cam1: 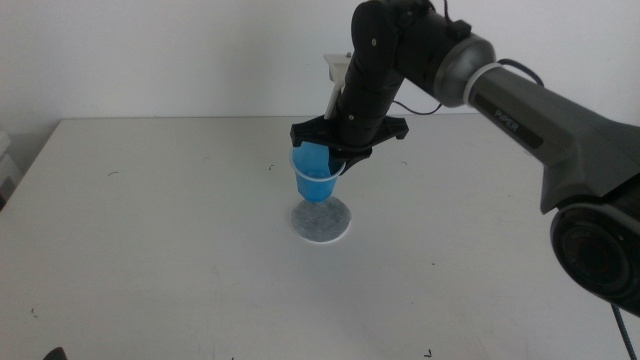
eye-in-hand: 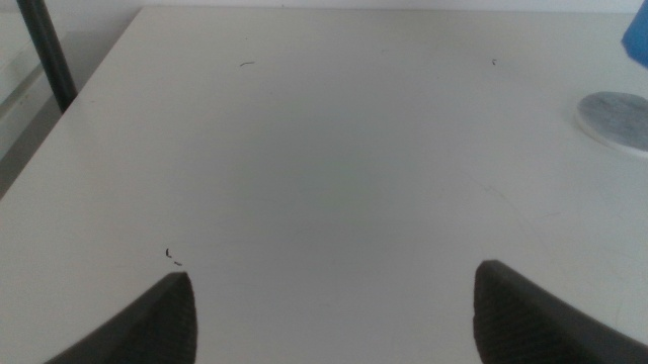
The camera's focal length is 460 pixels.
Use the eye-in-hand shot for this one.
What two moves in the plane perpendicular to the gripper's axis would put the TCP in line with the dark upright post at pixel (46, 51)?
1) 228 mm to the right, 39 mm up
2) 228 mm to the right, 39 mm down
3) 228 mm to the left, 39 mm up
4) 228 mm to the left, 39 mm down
3) 228 mm to the left, 39 mm up
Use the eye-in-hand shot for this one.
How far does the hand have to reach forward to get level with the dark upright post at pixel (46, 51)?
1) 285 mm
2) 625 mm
1) 285 mm
